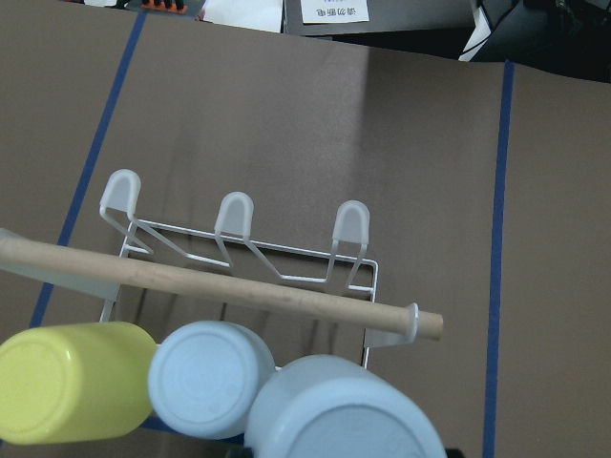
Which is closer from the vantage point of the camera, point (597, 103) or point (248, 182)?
point (248, 182)

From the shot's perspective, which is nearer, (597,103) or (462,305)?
(462,305)

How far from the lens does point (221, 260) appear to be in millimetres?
405

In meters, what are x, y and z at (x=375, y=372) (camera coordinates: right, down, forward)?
(0.060, 0.125, 0.381)

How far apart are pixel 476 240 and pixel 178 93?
1.090 ft

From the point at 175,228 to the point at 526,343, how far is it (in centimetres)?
33.3

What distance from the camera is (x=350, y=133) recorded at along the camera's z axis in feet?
1.467

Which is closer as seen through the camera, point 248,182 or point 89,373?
point 89,373

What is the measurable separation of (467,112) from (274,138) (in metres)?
0.202

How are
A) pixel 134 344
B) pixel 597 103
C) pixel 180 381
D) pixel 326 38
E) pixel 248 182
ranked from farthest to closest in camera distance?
pixel 326 38
pixel 597 103
pixel 248 182
pixel 134 344
pixel 180 381

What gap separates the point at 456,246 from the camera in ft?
1.366

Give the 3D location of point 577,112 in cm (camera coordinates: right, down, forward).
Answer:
(28.3, -12.1, 46.1)

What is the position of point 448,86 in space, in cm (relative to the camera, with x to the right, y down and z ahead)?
(14.9, -14.9, 46.5)

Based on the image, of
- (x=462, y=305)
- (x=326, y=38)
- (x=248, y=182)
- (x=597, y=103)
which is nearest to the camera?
(x=462, y=305)

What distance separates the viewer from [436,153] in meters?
0.443

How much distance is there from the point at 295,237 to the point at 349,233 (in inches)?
6.52

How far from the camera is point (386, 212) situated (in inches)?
16.69

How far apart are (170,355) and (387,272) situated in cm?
23.1

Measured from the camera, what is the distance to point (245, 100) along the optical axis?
454mm

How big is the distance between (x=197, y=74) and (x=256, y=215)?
0.548 feet

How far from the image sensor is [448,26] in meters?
0.528

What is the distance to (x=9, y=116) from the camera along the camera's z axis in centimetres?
44.2

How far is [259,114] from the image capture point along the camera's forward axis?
0.450 m
